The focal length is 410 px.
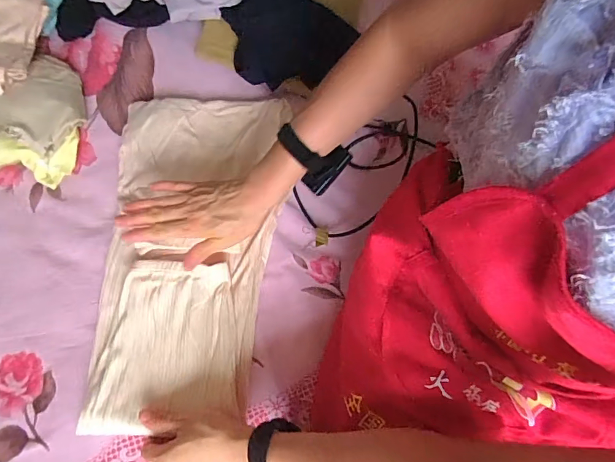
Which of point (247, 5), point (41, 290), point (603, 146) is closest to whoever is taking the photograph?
point (603, 146)

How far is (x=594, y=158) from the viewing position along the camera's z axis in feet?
0.638

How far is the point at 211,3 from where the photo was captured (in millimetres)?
650

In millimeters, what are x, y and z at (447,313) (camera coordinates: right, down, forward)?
(141, 83, 413)

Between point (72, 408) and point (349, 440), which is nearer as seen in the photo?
point (349, 440)

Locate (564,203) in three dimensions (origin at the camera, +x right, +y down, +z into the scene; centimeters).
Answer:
(13.3, -1.4, 21.2)

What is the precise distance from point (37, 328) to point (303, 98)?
1.661ft

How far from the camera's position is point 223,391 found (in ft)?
1.592

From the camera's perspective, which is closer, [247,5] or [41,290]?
[41,290]

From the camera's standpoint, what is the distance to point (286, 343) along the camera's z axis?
1.781 ft

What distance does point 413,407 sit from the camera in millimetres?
386

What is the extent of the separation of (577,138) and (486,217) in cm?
7.3

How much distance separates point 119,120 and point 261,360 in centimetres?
45.9

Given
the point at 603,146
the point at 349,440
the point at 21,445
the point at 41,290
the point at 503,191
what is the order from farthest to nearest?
the point at 41,290, the point at 21,445, the point at 349,440, the point at 503,191, the point at 603,146

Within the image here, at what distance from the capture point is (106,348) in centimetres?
51.5

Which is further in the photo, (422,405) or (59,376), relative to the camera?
(59,376)

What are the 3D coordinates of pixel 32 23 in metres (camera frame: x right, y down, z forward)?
(-0.445, -0.336, 0.663)

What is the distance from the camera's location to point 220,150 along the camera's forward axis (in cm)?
63.5

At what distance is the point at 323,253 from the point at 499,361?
266mm

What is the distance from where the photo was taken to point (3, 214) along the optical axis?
62.3cm

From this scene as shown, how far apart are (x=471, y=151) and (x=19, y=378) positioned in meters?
0.603

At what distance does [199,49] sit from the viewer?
664 mm

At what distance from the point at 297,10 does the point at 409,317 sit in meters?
0.524
